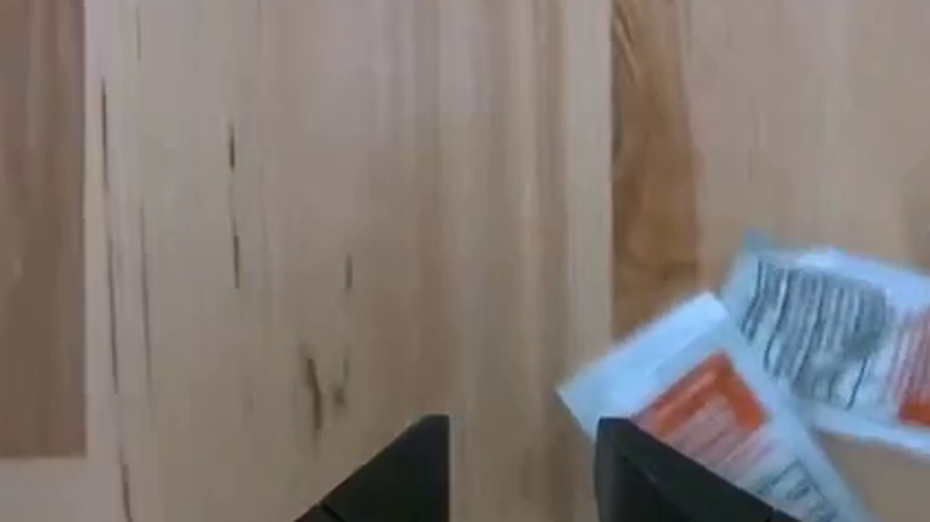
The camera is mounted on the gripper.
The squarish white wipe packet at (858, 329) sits 67 millimeters from the gripper's fingertips.
